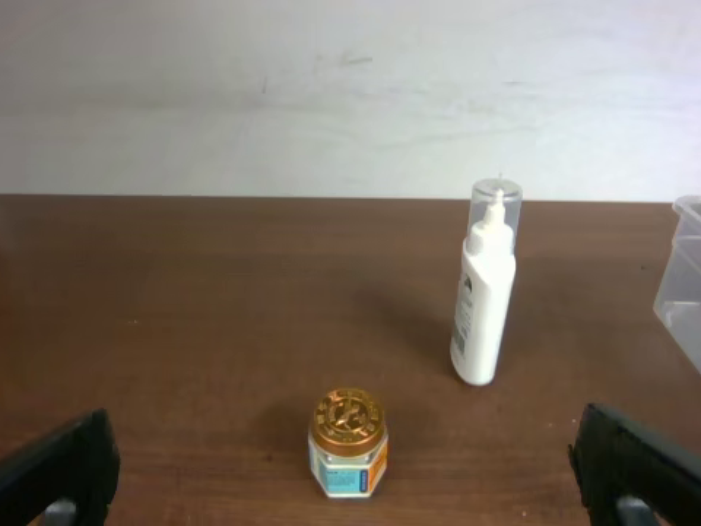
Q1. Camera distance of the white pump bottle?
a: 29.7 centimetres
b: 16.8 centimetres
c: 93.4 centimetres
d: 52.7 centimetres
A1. a

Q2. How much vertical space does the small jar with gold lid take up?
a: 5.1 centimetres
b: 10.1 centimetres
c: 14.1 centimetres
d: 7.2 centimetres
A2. a

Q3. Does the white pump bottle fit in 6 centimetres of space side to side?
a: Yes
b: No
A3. a

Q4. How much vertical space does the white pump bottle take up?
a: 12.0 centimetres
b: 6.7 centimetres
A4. a

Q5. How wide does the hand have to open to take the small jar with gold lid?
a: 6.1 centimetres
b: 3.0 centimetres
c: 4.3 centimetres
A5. c

